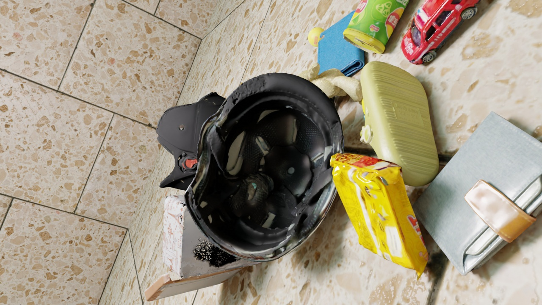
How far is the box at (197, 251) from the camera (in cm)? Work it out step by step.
Edge pixels: (145, 296), (256, 262)
Actual span ≈ 21.9 cm
Span in the image = sqrt((256 - 145)^2 + (296 - 262)^2) = 116 px
Focal length ≈ 390 px
Depth = focal length * actual span / span in the image = 390 * 21.9 / 116 = 73.6 cm
